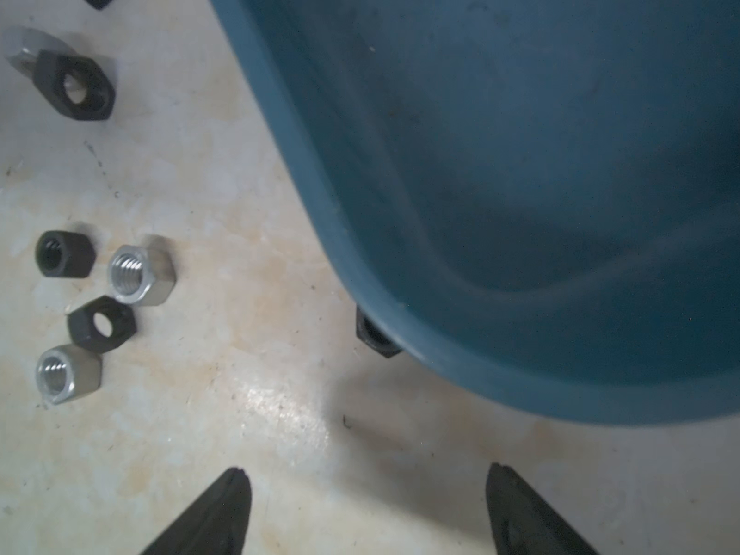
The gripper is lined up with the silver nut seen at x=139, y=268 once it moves 10 centimeters left and 4 centimeters up.
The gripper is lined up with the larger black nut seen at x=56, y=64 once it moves 13 centimeters left and 11 centimeters up.
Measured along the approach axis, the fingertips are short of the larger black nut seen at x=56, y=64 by 9 centimeters.
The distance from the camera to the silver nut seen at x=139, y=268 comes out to 14 centimeters.
